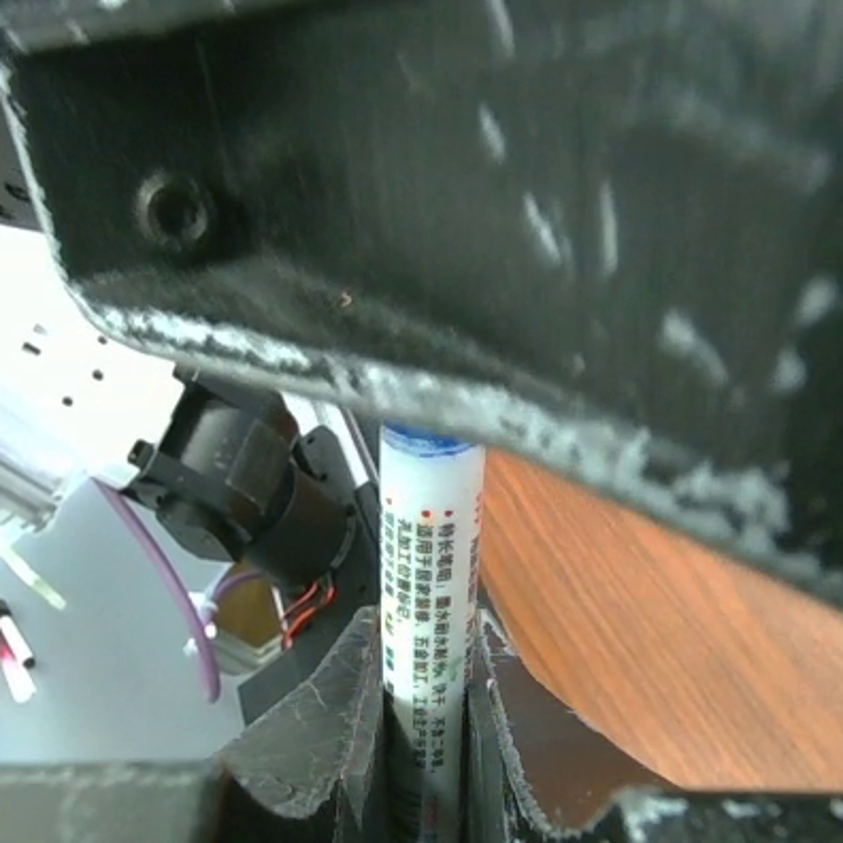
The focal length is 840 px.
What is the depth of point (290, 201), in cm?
6.3
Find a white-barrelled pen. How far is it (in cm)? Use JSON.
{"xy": [424, 641], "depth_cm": 9.9}
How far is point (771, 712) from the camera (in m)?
0.340
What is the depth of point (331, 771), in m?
0.077
